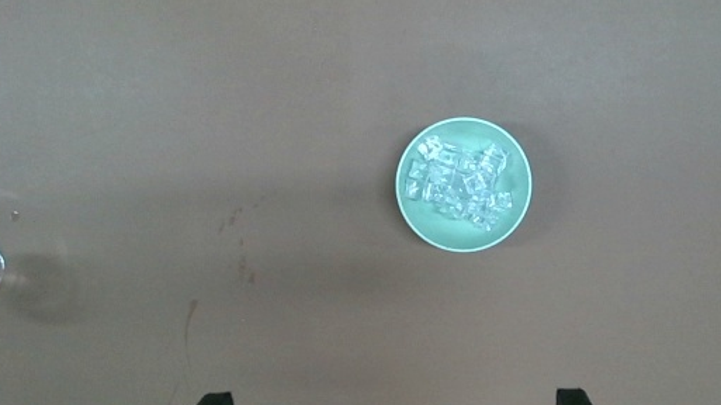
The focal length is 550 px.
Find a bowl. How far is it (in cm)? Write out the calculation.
Position in the image: (524, 201)
Opposite edges: (395, 184), (531, 184)
Size in pixels = 531 - 395 = 136 px
True size ≈ 13.6 cm
Depth = focal length · true size / size in pixels = 550 · 13.6 / 136 = 55.0 cm
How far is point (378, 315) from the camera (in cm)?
61.7
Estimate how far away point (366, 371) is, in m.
0.628
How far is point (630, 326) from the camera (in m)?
0.606
